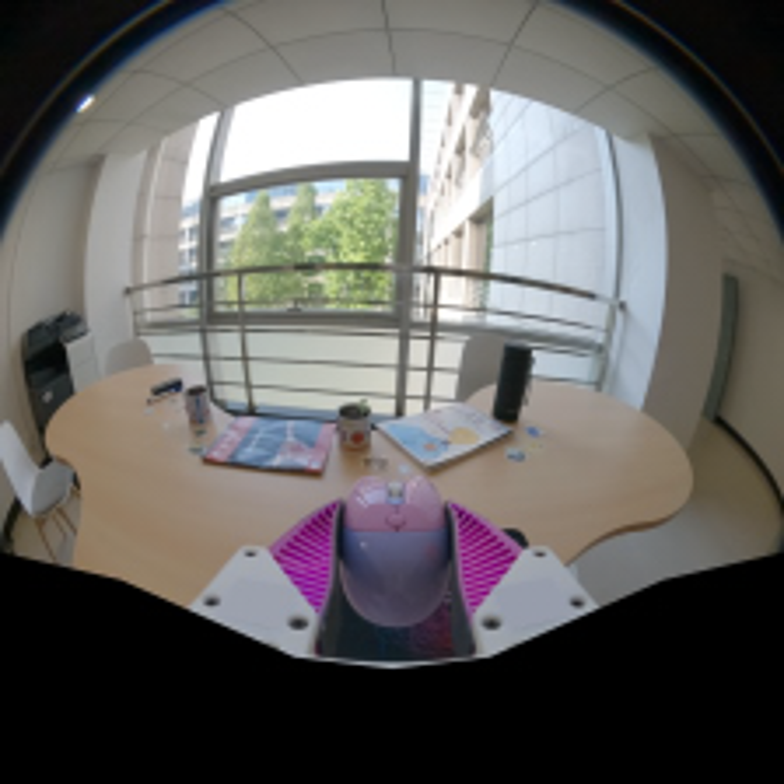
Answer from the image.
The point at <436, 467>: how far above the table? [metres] 0.000 meters.
